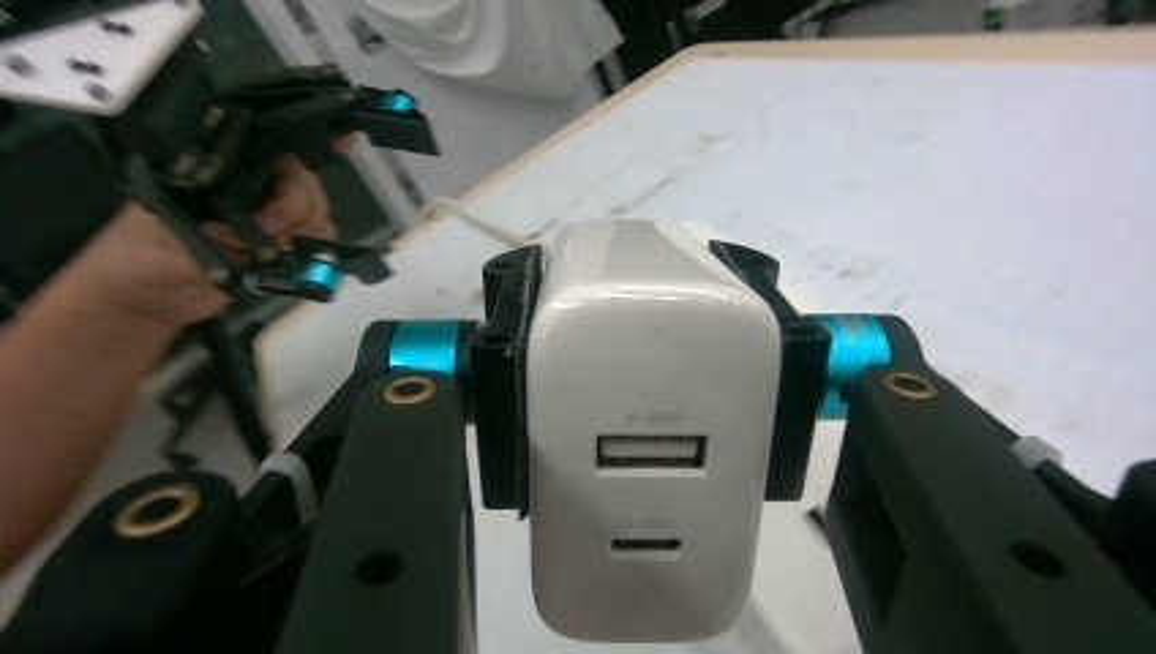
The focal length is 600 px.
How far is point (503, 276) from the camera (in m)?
0.11
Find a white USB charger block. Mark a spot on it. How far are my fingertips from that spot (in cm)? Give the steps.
Where the fingertips would meet: at (624, 361), depth: about 11.2 cm
White USB charger block: at (655, 350), depth: about 7.6 cm
Forward = object depth - fingertip depth = 7.6 - 11.2 = -3.6 cm
Right of the fingertips: about 0.1 cm
Down from the fingertips: about -0.3 cm
Total distance = sqrt(forward^2 + right^2 + down^2) = sqrt((-3.6)^2 + 0.1^2 + (-0.3)^2) = 3.6 cm
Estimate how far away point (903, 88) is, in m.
0.39
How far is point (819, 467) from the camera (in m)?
0.18
